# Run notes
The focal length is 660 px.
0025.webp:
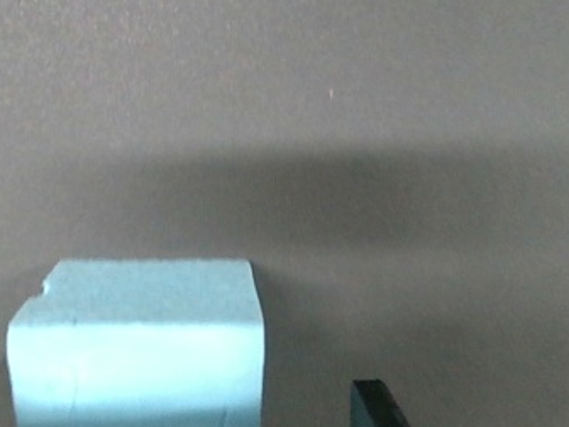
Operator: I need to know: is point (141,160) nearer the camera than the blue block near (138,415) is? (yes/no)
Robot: No
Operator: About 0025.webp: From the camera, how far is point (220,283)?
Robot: 0.174 m
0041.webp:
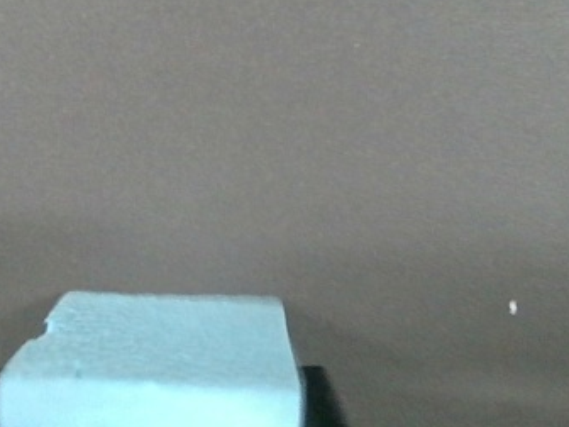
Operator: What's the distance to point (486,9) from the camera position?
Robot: 0.171 m
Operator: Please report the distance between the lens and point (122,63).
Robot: 0.166 m
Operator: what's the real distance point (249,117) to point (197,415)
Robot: 0.078 m
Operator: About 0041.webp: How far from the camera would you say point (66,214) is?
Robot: 0.172 m
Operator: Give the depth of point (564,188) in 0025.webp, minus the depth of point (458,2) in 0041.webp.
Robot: 0.039 m
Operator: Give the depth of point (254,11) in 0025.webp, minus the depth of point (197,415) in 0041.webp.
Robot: 0.062 m
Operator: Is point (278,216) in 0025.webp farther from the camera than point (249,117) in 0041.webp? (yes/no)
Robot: Yes
